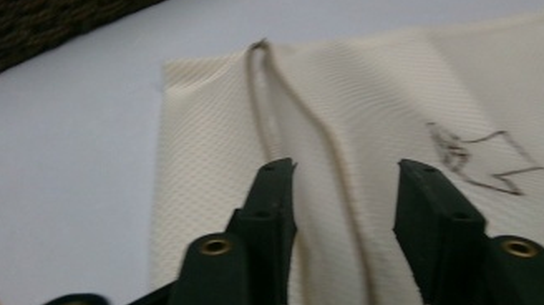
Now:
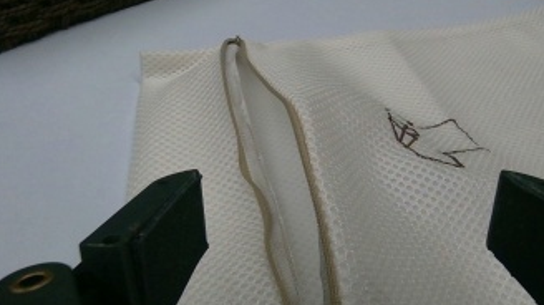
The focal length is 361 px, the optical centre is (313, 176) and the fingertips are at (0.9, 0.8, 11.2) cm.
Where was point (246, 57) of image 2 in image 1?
[273, 63]
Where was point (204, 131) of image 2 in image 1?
[231, 151]
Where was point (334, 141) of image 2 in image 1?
[371, 165]
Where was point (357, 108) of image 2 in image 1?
[394, 121]
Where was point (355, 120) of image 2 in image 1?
[393, 136]
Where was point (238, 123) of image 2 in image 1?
[267, 142]
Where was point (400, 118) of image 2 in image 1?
[443, 131]
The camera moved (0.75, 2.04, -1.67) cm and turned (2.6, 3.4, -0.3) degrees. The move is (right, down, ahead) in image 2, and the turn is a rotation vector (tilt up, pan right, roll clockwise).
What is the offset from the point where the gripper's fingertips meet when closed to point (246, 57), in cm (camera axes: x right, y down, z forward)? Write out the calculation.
Same point in image 1: (273, 63)
Lens distortion: small
Corrected for the turn = (273, 63) rotated by (-2.6, -3.4, 0.3) degrees = (252, 80)
Disparity in y = 80 - 57 = 23 px
Pixels from centre = 80 - 176 = -96 px
Depth = (focal length * move down - pixels from centre * move ahead) / disparity = (361 * 2.04 - (-96) * (-1.67)) / 23 = (736.44 - 160.32) / 23 = 576.12 / 23 = 25.0 cm
Right of the camera = (x - centre x) * depth / focal length = (246 - 313) * 25.0 / 361 = -4.6 cm
Down from the camera = (y - centre y) * depth / focal length = (57 - 176) * 25.0 / 361 = -8.2 cm
Offset = (right, down, depth) - fingertips = (-4.6, -8.2, 25.0) - (0.9, 0.8, 11.2) = (-5.5, -9.0, 13.8) cm
Between the fingers? no
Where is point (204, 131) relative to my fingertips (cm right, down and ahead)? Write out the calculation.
Same point in image 1: (231, 151)
Lens distortion: small
Corrected for the turn = (231, 151) rotated by (-2.6, -3.4, 0.3) degrees = (208, 167)
Disparity in y = 167 - 131 = 36 px
Pixels from centre = 167 - 176 = -9 px
Depth = (focal length * move down - pixels from centre * move ahead) / disparity = (361 * 2.04 - (-9) * (-1.67)) / 36 = (736.44 - 15.03) / 36 = 721.41 / 36 = 20.0 cm
Right of the camera = (x - centre x) * depth / focal length = (204 - 313) * 20.0 / 361 = -6.0 cm
Down from the camera = (y - centre y) * depth / focal length = (131 - 176) * 20.0 / 361 = -2.5 cm
Offset = (right, down, depth) - fingertips = (-6.0, -2.5, 20.0) - (0.9, 0.8, 11.2) = (-6.9, -3.3, 8.8) cm
Between the fingers? no
